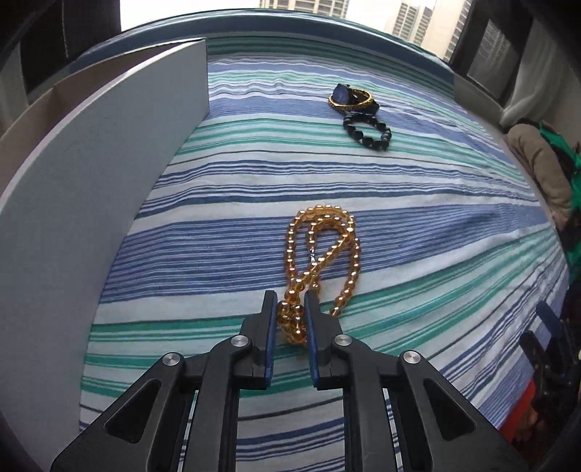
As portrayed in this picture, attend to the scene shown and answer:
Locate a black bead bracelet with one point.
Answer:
(367, 133)

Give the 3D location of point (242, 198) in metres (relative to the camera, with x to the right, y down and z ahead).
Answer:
(-0.036, -0.033, 0.168)

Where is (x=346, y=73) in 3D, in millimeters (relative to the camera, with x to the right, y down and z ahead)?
(130, -373, 386)

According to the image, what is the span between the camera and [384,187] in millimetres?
198

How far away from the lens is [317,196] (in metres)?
0.179

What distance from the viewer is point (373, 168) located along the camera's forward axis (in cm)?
21.0

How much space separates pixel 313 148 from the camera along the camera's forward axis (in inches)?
8.36

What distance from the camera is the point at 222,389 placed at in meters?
0.052

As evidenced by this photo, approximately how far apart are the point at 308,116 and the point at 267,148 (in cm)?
9.0

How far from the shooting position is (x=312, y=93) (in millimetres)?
291

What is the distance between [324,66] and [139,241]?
19.92 inches

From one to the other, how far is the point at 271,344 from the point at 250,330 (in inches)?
0.40

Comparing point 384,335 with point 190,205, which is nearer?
point 384,335

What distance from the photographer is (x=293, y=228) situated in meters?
0.156

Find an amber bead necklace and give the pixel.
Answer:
[323,247]

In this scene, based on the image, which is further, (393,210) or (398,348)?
(393,210)

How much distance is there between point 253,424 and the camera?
9.3 centimetres

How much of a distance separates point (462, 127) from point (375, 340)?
0.574 m

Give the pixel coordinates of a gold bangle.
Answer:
(358, 100)

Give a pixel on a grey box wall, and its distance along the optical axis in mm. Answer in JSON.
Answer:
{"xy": [109, 163], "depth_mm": 105}

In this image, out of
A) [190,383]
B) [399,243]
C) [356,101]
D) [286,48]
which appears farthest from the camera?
[286,48]
